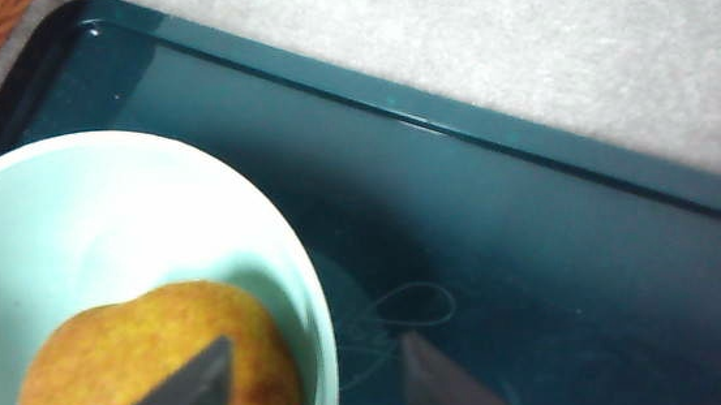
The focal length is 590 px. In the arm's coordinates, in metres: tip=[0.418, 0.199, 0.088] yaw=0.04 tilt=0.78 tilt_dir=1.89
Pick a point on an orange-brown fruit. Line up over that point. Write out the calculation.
Orange-brown fruit: pixel (134, 371)
Spot straight below the gripper: (318, 353)
Error right in the picture: about -0.042 m
Error up in the picture: about -0.003 m
Picture right, in the arm's axes = (cos(yaw), sin(yaw)) = (cos(0.04), sin(0.04)) = (0.999, 0.040)
Picture up, in the arm's axes = (-sin(yaw), cos(yaw)) = (-0.040, 0.999)
Move = error right * picture right + error up * picture up = -0.042 * (0.999, 0.040) + (-0.003) * (-0.040, 0.999) = (-0.042, -0.005) m
Target = tip + move = (0.418, 0.199) + (-0.042, -0.005) = (0.376, 0.194) m
Length of the move = sqrt((-0.042)^2 + (-0.005)^2) = 0.042 m
Already lined up (within 0.02 m)? 0.042 >= 0.02, so no
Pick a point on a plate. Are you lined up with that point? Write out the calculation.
Plate: pixel (511, 268)
Spot straight below the gripper: (318, 353)
Error right in the picture: about 0.044 m
Error up in the picture: about 0.030 m
Picture right, in the arm's axes = (cos(yaw), sin(yaw)) = (cos(0.04), sin(0.04)) = (0.999, 0.040)
Picture up, in the arm's axes = (-sin(yaw), cos(yaw)) = (-0.040, 0.999)
Move = error right * picture right + error up * picture up = 0.044 * (0.999, 0.040) + 0.030 * (-0.040, 0.999) = (0.043, 0.032) m
Target = tip + move = (0.418, 0.199) + (0.043, 0.032) = (0.461, 0.231) m
Length of the move = sqrt(0.043^2 + 0.032^2) = 0.054 m
Lined up (within 0.02 m)? 0.054 >= 0.02, so no
